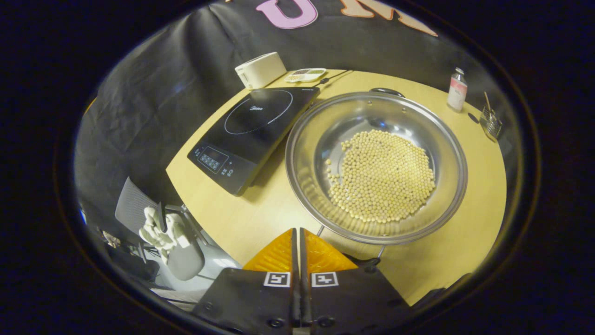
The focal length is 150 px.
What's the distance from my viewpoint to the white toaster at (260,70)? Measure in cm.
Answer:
That's 44.5 cm.
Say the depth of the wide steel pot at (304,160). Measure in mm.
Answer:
Roughly 207 mm from the viewpoint.
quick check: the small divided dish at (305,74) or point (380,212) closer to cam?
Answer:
Point (380,212), by the look of it.
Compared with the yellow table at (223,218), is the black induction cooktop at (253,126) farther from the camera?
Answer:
yep
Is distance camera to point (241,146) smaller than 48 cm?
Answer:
yep
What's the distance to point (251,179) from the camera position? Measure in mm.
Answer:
The camera is 210 mm from point (251,179).
